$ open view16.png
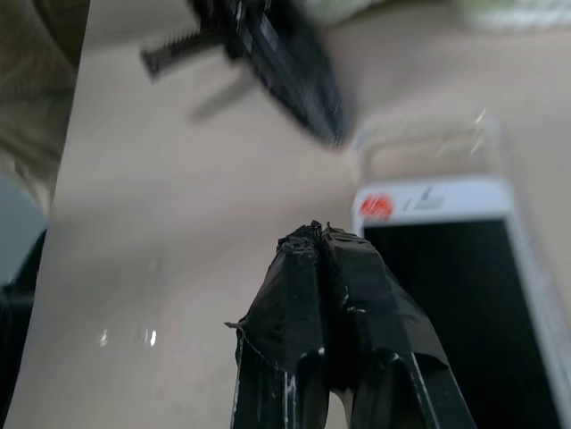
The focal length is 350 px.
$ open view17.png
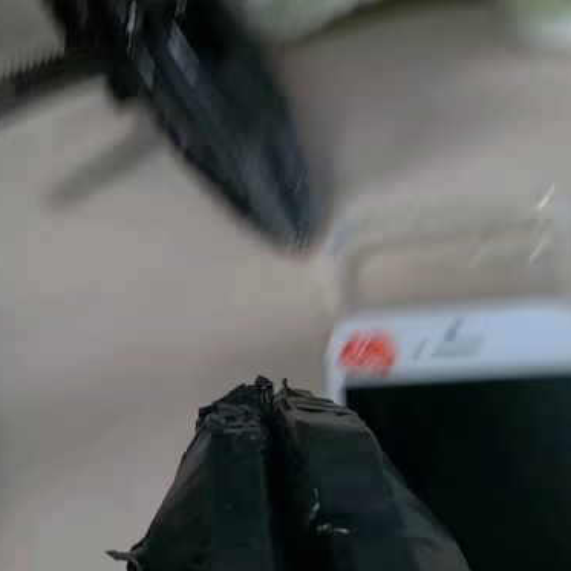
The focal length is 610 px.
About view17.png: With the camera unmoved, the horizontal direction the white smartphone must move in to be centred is left.
